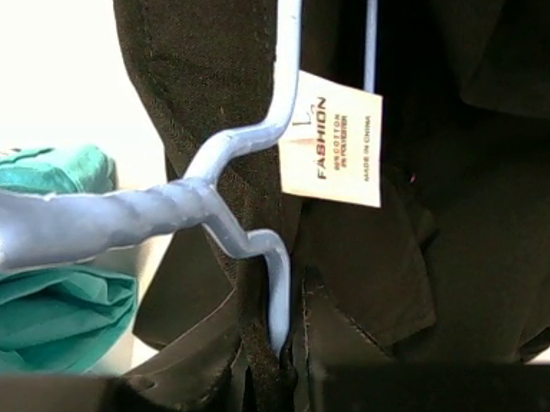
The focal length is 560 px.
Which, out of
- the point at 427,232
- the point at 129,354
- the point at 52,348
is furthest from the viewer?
the point at 129,354

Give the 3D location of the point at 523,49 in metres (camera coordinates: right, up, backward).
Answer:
(0.085, 0.054, -0.186)

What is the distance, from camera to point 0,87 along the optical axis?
0.42 m

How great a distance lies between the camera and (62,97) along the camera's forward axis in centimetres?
40.0

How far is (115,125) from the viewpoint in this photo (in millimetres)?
384

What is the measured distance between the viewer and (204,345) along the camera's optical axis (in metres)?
0.09

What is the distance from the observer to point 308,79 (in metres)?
0.13

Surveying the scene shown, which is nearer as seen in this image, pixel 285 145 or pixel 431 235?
pixel 285 145

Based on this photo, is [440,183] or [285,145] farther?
[440,183]

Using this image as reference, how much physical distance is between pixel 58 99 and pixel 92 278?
0.476ft

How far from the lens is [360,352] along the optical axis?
86mm

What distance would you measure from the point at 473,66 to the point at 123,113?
25.6 cm

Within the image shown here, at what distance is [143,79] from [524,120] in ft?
0.53

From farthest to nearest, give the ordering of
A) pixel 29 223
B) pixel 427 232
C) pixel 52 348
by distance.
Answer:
pixel 52 348 > pixel 427 232 > pixel 29 223

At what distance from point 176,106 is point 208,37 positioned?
0.02m

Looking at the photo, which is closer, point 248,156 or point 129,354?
point 248,156

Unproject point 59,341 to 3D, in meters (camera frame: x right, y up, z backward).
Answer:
(-0.118, -0.074, -0.310)

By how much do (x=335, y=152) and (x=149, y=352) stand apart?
271 millimetres

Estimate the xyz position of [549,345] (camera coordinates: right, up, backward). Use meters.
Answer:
(0.137, -0.070, -0.270)

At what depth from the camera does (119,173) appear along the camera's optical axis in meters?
0.38

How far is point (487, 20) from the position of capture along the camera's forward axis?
0.18 m

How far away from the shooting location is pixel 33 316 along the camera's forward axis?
293 mm

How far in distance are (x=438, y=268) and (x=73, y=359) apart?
0.20m
